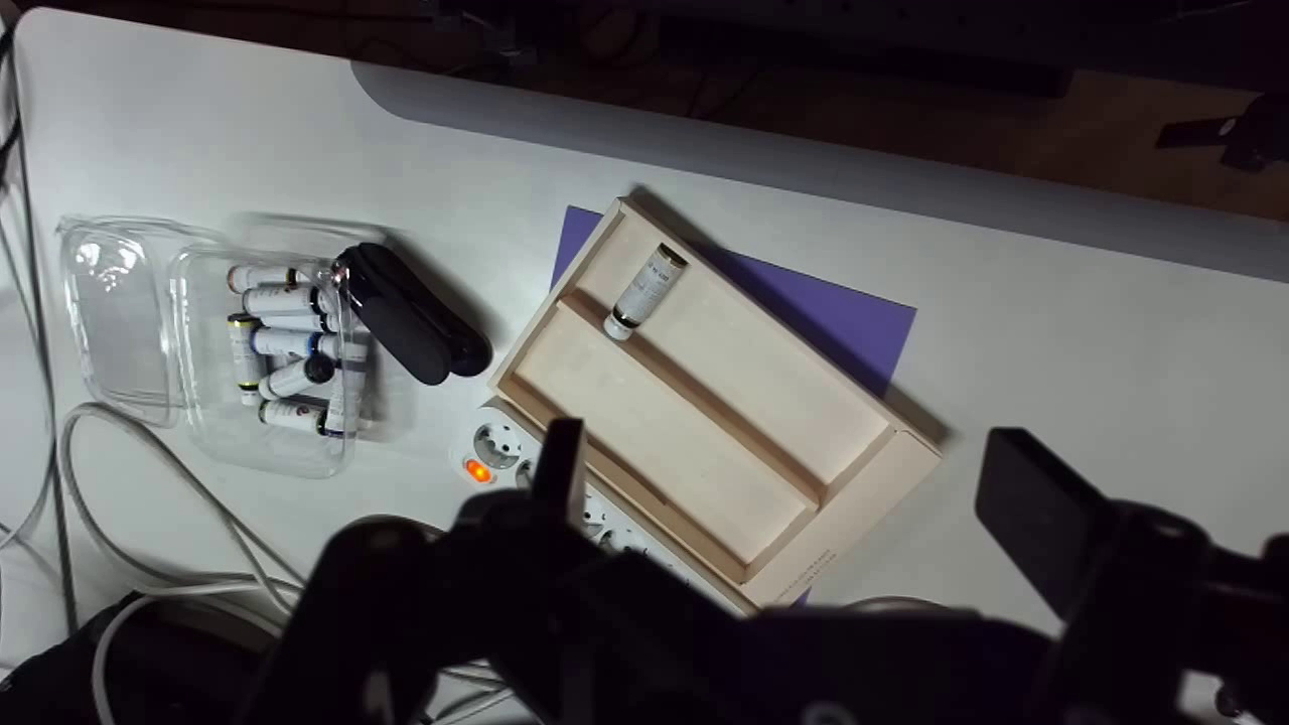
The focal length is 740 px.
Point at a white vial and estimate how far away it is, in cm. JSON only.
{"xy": [660, 273], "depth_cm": 51.1}
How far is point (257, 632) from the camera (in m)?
0.74
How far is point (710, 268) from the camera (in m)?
0.51
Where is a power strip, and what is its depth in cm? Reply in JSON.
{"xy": [494, 451], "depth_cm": 58.7}
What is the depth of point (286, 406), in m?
0.63
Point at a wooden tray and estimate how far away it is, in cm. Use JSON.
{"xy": [749, 449], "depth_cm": 54.4}
